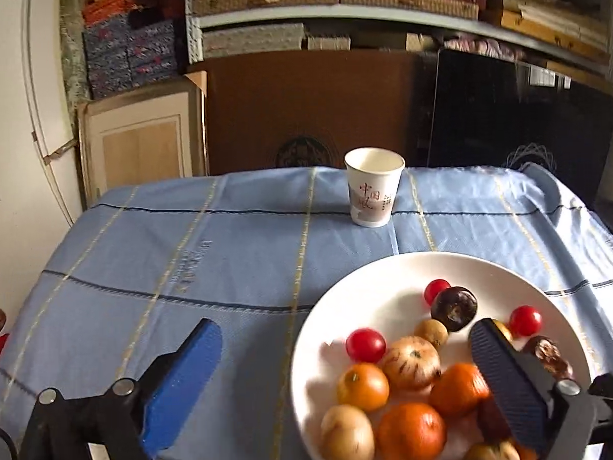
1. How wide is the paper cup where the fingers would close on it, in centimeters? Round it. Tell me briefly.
It measures about 6cm.
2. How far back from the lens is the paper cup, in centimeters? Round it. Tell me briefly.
37cm or so.
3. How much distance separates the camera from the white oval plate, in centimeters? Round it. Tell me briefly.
The depth is 28cm.
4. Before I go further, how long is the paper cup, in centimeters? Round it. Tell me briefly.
10cm.
